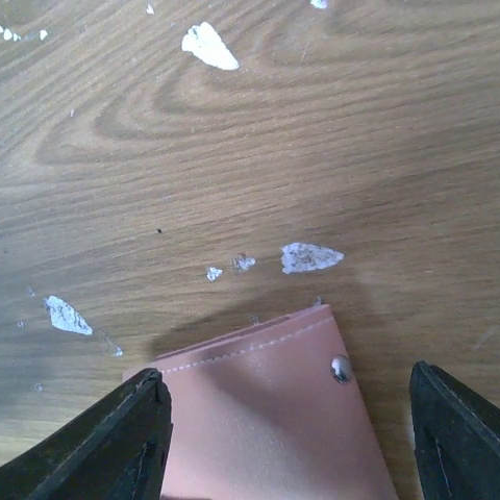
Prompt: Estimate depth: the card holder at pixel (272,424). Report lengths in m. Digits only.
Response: 0.101

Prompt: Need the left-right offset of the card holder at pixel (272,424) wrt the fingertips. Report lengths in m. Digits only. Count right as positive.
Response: -0.005

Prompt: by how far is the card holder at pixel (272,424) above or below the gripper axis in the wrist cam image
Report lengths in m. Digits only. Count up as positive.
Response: -0.011

